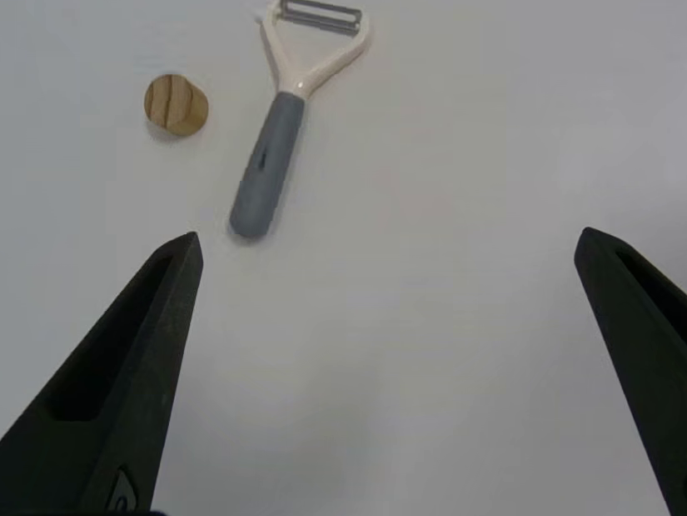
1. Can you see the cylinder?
Yes.
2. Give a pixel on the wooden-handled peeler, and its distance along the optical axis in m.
I can't answer that: there isn't a wooden-handled peeler in the photo.
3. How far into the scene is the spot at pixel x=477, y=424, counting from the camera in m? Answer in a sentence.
Relative to the camera, the spot at pixel x=477, y=424 sits at a depth of 0.293 meters.
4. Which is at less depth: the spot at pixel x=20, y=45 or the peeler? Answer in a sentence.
Of the two, the spot at pixel x=20, y=45 and the peeler, the one nearest the camera is the peeler.
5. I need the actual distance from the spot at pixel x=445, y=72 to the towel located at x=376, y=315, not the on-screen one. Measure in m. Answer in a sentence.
No towel in view, so I can't say.
